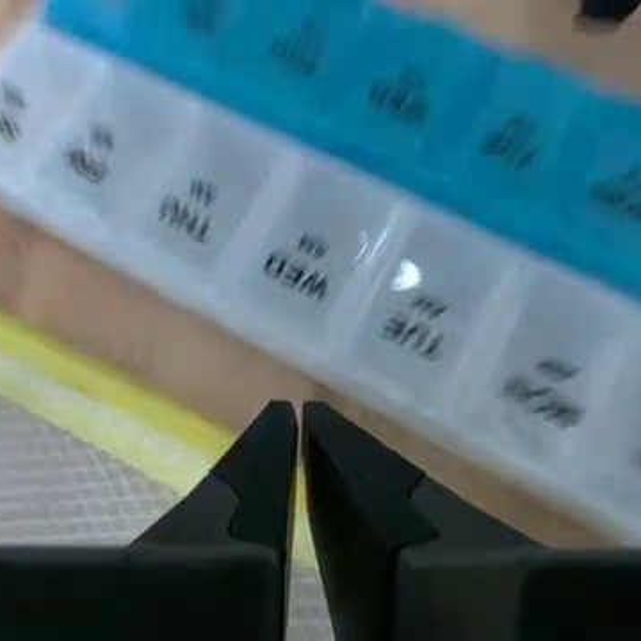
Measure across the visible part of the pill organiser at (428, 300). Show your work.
Physical span ≈ 8.7 cm
Opposite edges: (316, 374), (484, 46)
Span in the image = √((484 − 316)² + (374 − 46)²) = 369 px
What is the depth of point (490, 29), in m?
0.172
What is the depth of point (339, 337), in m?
0.118
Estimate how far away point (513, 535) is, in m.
0.061
